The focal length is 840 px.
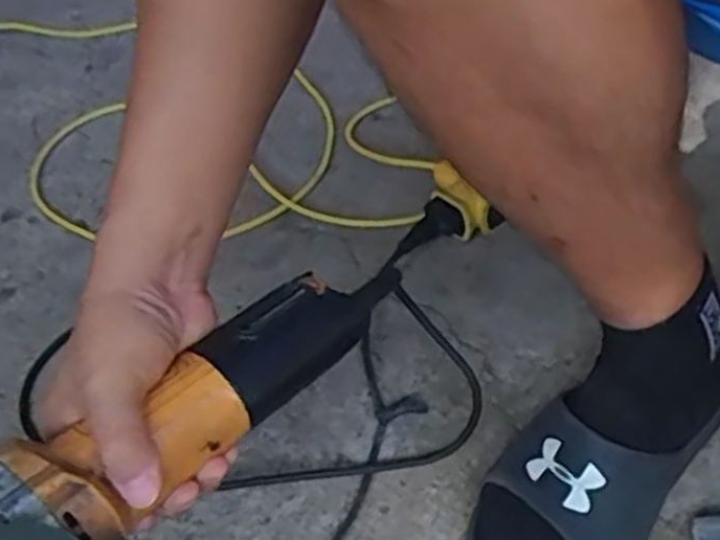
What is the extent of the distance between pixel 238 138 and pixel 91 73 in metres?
0.682

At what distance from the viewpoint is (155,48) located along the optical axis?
17.67 inches

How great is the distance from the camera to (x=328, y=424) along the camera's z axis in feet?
2.144

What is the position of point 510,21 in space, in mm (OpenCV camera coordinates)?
(54, -86, 299)

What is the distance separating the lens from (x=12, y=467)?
0.390 metres

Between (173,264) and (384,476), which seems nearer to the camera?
(173,264)

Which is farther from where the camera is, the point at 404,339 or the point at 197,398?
the point at 404,339

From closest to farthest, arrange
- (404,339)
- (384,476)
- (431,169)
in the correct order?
1. (384,476)
2. (404,339)
3. (431,169)

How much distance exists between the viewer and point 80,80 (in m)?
1.074

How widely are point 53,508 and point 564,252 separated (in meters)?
0.275

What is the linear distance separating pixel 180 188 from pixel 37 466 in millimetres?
155

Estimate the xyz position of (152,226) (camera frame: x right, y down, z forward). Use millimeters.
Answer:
(-105, -21, 448)

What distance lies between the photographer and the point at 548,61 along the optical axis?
0.312 metres

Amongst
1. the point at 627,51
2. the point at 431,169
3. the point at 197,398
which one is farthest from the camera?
the point at 431,169

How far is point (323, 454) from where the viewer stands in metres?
0.631

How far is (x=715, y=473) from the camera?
56.0 cm

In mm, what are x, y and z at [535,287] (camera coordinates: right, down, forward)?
(151, 16, 705)

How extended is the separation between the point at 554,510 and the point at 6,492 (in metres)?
0.310

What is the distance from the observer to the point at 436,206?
758 mm

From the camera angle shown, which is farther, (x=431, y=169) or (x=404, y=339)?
(x=431, y=169)

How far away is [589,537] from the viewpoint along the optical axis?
0.491m

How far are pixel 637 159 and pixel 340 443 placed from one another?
351mm

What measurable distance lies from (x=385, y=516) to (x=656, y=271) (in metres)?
0.265
